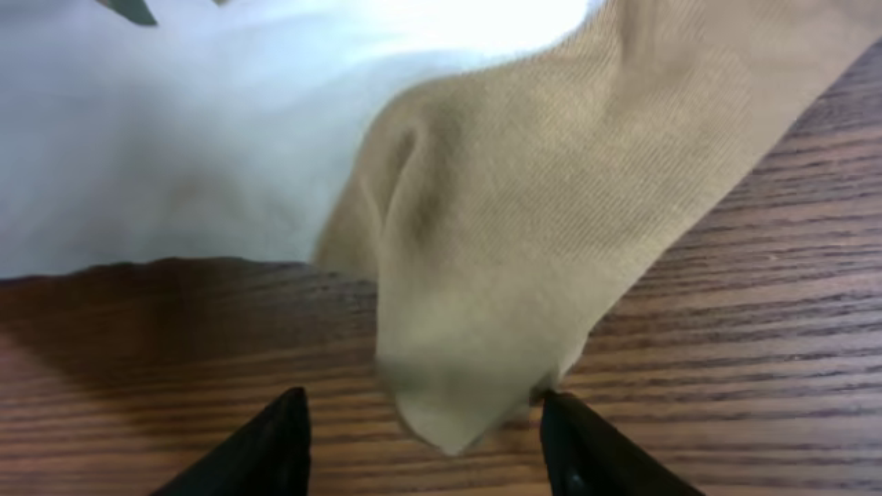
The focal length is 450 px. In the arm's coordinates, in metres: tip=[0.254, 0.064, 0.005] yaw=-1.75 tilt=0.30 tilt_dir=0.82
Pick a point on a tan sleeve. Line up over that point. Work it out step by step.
Tan sleeve: pixel (546, 163)
Spot straight below the gripper: (445, 388)
Gap right in the picture ≈ 0.019 m
Gap up in the picture ≈ 0.051 m
Picture right, in the arm's axes = (cos(yaw), sin(yaw)) = (cos(-1.75), sin(-1.75)) = (-0.178, -0.984)
Picture up, in the arm's axes = (-sin(yaw), cos(yaw)) = (0.984, -0.178)
Move = gap right * picture right + gap up * picture up = 0.019 * (-0.178, -0.984) + 0.051 * (0.984, -0.178) = (0.047, -0.028) m
New position = tip + move = (0.254, 0.064) + (0.047, -0.028) = (0.301, 0.036) m
Distance to move = sqrt(0.047^2 + (-0.028)^2) = 0.055 m
Already lined up (within 0.02 m)? 0.055 >= 0.02, so no
